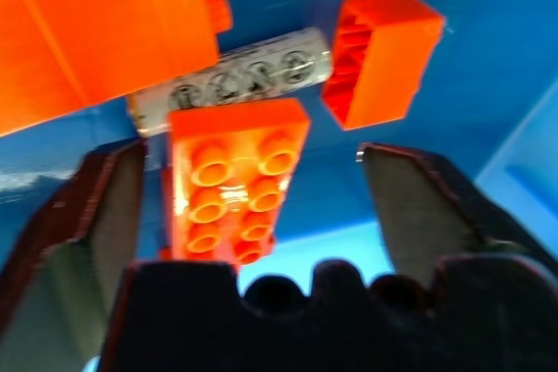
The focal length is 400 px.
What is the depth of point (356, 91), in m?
0.106
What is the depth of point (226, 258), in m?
0.128
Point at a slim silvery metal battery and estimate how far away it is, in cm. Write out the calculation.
Position in the image: (277, 65)
Endpoints: (131, 112), (329, 49)
Span in pixels = sqrt((329 - 131)**2 + (112 - 49)**2) = 208 px
Physical span ~ 5.2 cm
Distance = focal length * physical span / span in pixels = 400 * 5.2 / 208 = 10.0 cm
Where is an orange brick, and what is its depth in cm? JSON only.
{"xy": [235, 152], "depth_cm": 9.4}
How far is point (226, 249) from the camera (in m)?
0.125
